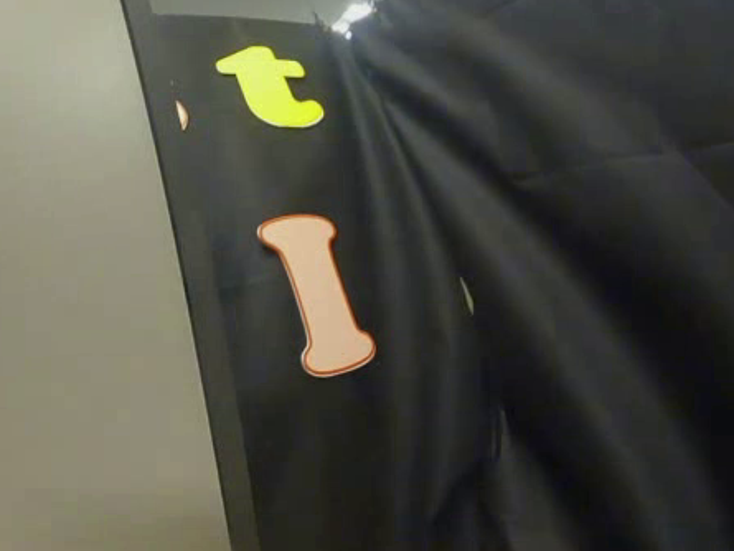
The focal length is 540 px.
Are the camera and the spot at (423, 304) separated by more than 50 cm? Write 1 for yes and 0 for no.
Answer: 1
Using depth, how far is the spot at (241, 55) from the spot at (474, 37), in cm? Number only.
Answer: 48.3
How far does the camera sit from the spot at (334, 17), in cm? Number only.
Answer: 124.5
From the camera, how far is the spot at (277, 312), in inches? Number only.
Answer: 32.4
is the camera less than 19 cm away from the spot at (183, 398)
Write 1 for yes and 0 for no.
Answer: 0
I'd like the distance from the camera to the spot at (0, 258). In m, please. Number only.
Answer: 0.188
